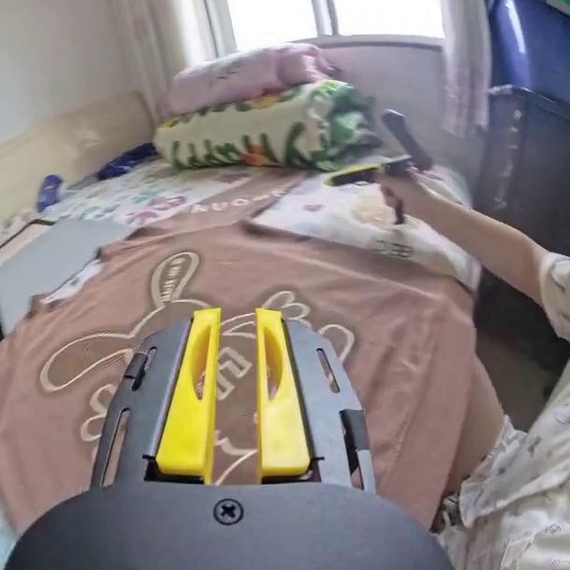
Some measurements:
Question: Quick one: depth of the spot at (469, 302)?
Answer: 0.426m.

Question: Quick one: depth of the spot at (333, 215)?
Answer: 0.713m.

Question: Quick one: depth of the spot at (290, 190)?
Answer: 0.891m.

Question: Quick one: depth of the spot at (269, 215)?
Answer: 0.732m.

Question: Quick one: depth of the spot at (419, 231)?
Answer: 0.630m.

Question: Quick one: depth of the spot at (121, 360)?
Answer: 0.357m.

